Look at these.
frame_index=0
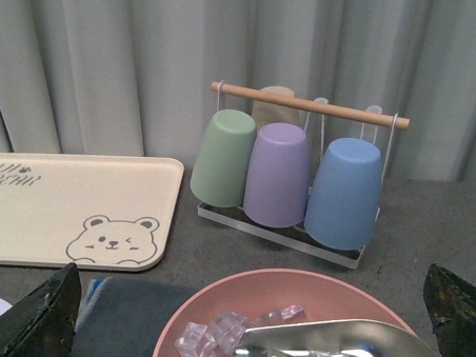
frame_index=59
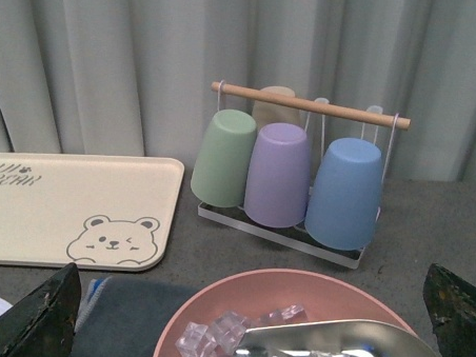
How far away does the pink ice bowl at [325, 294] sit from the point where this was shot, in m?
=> 0.37 metres
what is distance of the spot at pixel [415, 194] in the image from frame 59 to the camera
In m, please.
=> 0.68 metres
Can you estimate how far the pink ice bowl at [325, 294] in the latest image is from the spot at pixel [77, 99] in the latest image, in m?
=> 0.49 metres
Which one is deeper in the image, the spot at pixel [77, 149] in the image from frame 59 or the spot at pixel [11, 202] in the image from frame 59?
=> the spot at pixel [77, 149] in the image from frame 59
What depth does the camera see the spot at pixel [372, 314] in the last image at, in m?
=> 0.35 metres
